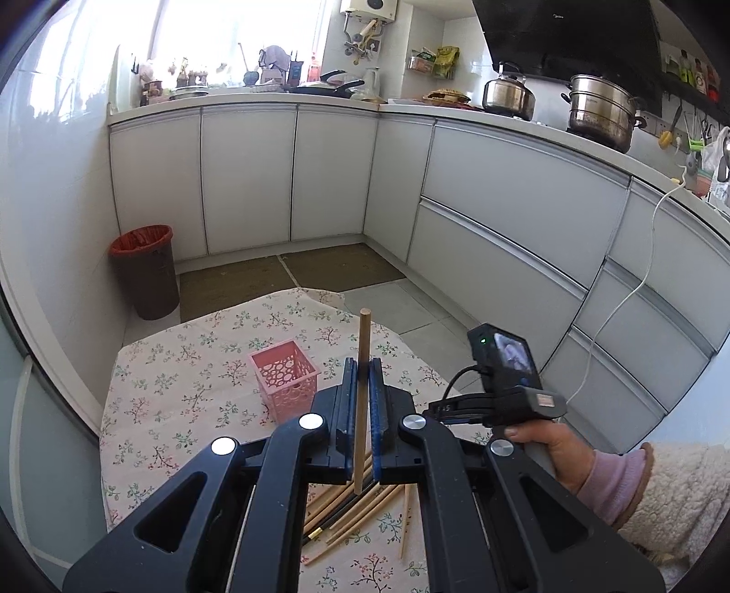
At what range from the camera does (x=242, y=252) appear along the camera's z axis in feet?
4.035

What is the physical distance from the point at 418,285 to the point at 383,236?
11.93 inches

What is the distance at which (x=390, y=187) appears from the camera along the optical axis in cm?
122.1

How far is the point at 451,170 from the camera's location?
0.898m

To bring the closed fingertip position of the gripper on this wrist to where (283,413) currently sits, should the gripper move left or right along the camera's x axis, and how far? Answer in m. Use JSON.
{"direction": "left", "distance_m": 0.115}

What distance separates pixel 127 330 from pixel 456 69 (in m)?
2.153

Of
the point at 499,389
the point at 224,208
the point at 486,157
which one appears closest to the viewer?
the point at 499,389

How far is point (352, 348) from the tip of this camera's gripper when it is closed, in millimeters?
415

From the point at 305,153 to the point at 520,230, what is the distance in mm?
922

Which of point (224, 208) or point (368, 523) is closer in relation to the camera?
point (368, 523)

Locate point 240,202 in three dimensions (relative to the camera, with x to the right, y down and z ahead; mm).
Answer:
(-538, -415, 1075)

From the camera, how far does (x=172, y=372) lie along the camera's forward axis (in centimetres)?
41.0

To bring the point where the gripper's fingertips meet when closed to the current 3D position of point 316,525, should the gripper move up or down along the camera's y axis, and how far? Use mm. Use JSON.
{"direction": "down", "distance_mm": 247}

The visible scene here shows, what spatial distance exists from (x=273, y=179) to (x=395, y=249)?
2.122ft

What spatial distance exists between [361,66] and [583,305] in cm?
182.9

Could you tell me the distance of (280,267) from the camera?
1.258 metres

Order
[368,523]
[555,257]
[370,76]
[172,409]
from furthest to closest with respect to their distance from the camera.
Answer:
[370,76] → [555,257] → [172,409] → [368,523]

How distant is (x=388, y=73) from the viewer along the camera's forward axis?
135.0cm

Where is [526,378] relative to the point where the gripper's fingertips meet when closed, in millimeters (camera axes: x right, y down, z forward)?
(164, 47, 114)

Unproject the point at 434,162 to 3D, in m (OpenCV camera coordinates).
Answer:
(0.260, -0.519, 0.958)

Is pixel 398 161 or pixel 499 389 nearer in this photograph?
pixel 499 389

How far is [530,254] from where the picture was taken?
72.1 cm

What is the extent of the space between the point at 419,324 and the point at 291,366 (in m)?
0.716

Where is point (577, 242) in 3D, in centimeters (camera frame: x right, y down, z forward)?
(56.1, -14.9, 57.7)

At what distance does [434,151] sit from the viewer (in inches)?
37.07

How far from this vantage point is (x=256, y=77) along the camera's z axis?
1172mm

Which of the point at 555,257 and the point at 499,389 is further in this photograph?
the point at 555,257
